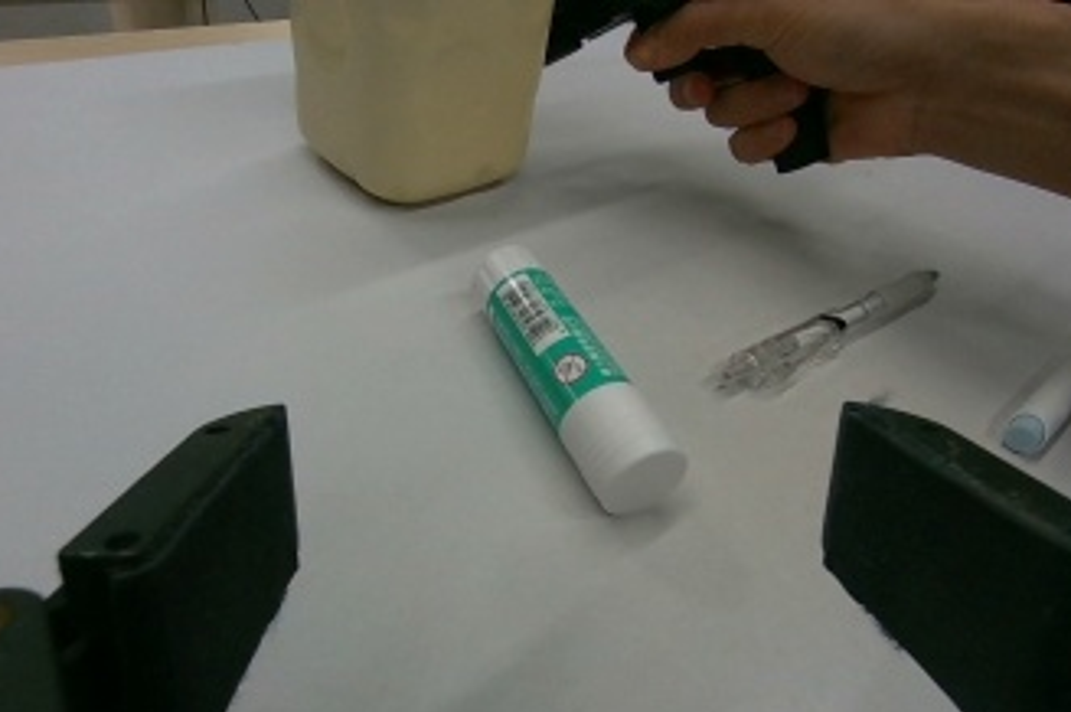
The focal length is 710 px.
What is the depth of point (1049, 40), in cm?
23.6
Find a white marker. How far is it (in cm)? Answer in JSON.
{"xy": [1053, 403], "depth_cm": 25.0}
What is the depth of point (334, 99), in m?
0.273
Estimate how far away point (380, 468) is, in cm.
19.4
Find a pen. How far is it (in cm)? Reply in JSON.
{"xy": [759, 367], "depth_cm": 24.5}
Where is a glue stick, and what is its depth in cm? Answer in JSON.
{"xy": [628, 458], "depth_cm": 18.1}
